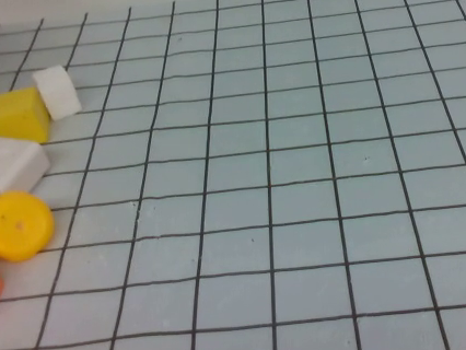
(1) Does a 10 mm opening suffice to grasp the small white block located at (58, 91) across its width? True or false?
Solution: false
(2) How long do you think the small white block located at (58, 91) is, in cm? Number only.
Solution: 4.3
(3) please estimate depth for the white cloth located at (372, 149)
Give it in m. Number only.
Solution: 0.510
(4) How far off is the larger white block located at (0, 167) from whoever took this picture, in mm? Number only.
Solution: 498
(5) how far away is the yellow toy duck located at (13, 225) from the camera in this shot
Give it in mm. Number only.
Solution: 449
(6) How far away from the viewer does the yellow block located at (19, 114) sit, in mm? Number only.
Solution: 539
